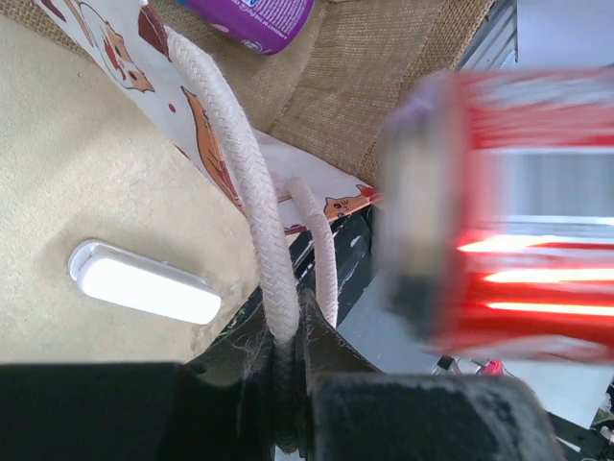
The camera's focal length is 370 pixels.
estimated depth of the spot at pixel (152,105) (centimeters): 15.9
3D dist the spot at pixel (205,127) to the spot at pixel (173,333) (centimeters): 23.4
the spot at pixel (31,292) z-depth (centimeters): 23.2
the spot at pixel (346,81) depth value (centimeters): 26.4
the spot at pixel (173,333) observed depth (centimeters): 31.5
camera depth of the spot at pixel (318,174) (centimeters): 22.4
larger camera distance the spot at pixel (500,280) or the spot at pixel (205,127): spot at pixel (205,127)
